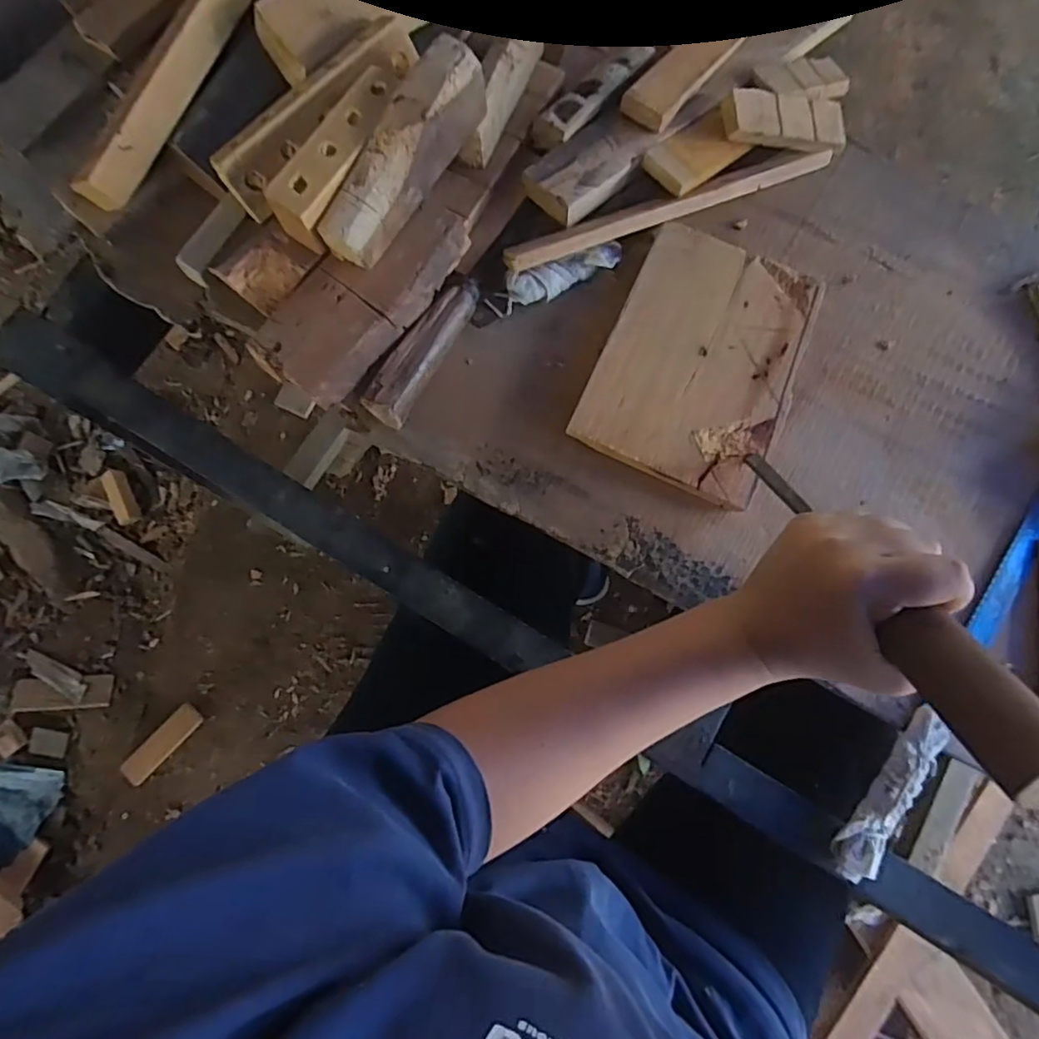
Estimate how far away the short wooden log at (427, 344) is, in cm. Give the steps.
Endpoints: (466, 278), (375, 419)
Real size ≈ 12.1 cm
Size in the image = √((466 - 375)² + (419 - 278)²) = 168 px
Focal length ≈ 610 px
Depth = focal length × real size / size in the image = 610 × 12.1 / 168 = 43.9 cm
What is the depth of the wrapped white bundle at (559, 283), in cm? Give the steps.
Endpoints: (483, 301), (622, 254)
Real size ≈ 11.0 cm
Size in the image = √((622 - 483)² + (301 - 254)²) = 147 px
Depth = focal length × real size / size in the image = 610 × 11.0 / 147 = 45.6 cm
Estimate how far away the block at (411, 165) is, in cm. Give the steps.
Endpoints: (474, 54), (334, 255)
Real size ≈ 16.8 cm
Size in the image = √((474 - 334)² + (255 - 54)²) = 245 px
Depth = focal length × real size / size in the image = 610 × 16.8 / 245 = 41.8 cm
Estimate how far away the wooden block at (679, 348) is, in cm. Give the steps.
Endpoints: (751, 254), (650, 475)
Real size ≈ 17.7 cm
Size in the image = √((751 - 650)² + (475 - 254)²) = 243 px
Depth = focal length × real size / size in the image = 610 × 17.7 / 243 = 44.4 cm
